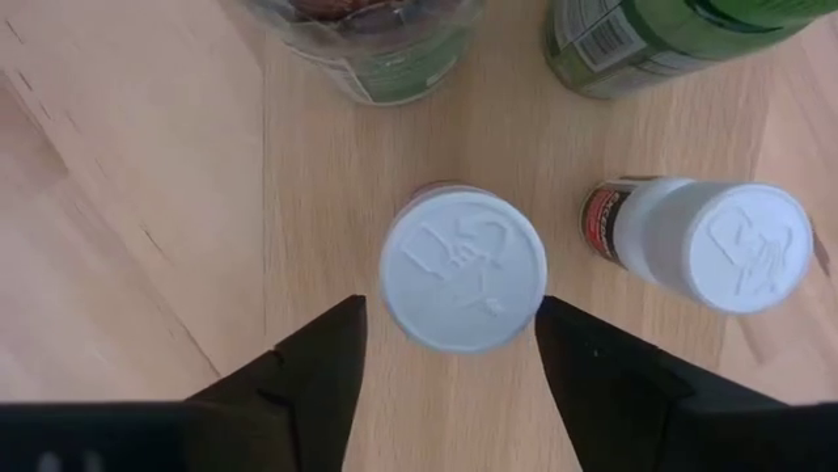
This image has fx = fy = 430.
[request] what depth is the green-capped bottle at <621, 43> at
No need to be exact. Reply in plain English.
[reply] Along the camera's viewing axis, the green-capped bottle at <621, 43> is 11 centimetres out.
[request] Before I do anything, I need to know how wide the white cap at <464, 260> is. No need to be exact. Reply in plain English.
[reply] The span of the white cap at <464, 260> from edge to edge is 4 centimetres.
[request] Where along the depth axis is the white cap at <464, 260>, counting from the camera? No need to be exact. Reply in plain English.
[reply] The distance from the camera to the white cap at <464, 260> is 9 centimetres.
